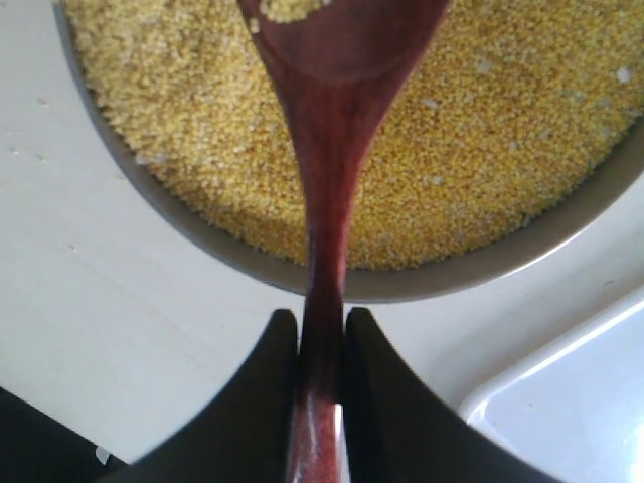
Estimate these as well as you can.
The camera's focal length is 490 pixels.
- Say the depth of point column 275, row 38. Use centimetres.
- about 10.0 centimetres
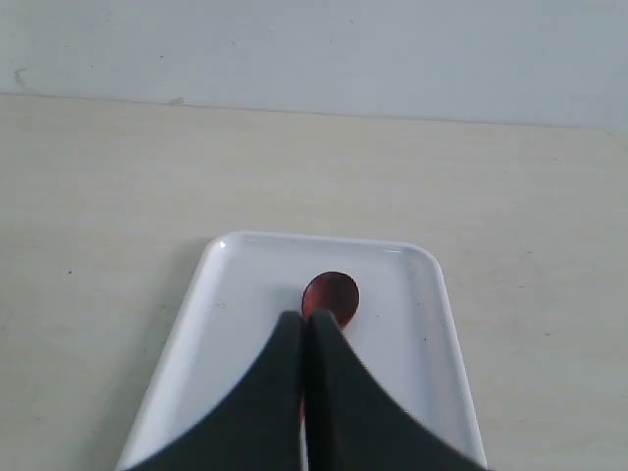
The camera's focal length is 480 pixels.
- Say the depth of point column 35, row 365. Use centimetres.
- about 32.1 centimetres
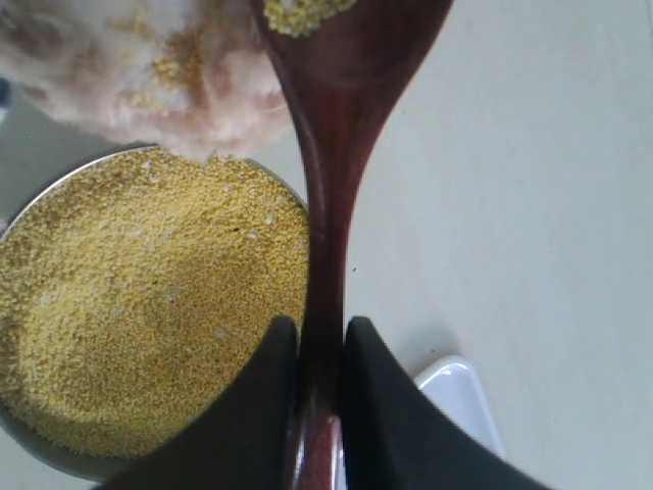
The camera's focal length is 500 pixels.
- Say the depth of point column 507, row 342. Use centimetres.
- about 42.3 centimetres
